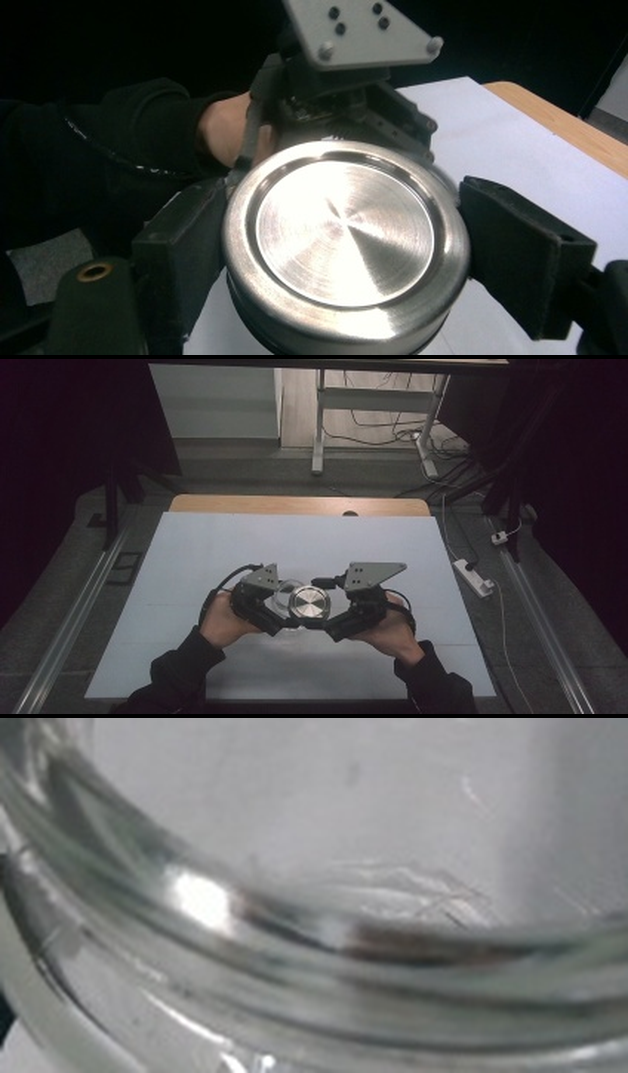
| the spot at (x=406, y=855) camera range | 19 cm |
| shallower of the spot at (x=29, y=813) and the spot at (x=444, y=810) | the spot at (x=29, y=813) |
| closer: the spot at (x=434, y=844) or the spot at (x=32, y=973) | the spot at (x=32, y=973) |
| real distance the spot at (x=29, y=813) to the spot at (x=444, y=810) | 13 cm |
| real distance the spot at (x=32, y=973) to the spot at (x=406, y=855) | 13 cm |
